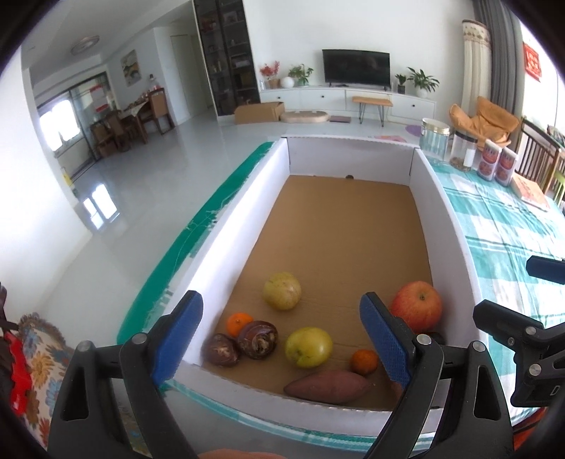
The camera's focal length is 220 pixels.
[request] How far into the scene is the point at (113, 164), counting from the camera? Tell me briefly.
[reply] The camera is separated from the point at (113, 164) by 274.3 cm.
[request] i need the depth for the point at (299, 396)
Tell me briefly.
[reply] Relative to the camera, the point at (299, 396) sits at a depth of 17.2 cm.
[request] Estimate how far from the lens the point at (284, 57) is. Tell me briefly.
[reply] The camera sees the point at (284, 57) at a depth of 218.1 cm.
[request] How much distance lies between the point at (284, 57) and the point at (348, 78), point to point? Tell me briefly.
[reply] The distance of the point at (284, 57) from the point at (348, 78) is about 88.1 cm.
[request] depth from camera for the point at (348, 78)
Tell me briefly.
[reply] Along the camera's viewing axis, the point at (348, 78) is 212.7 cm out.
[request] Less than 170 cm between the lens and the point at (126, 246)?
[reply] Yep.
